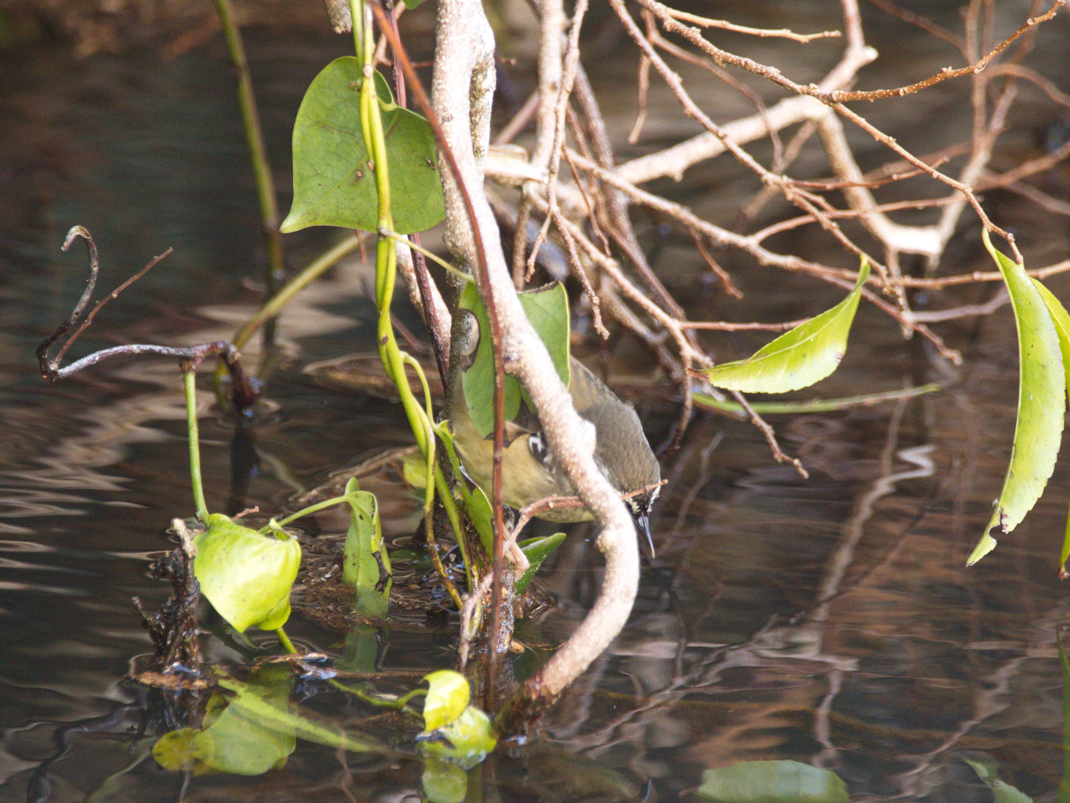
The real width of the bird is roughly 4.7 centimetres.
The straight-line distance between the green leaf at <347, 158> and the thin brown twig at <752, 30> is 12.3 centimetres.
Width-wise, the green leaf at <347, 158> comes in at 4.5 centimetres.
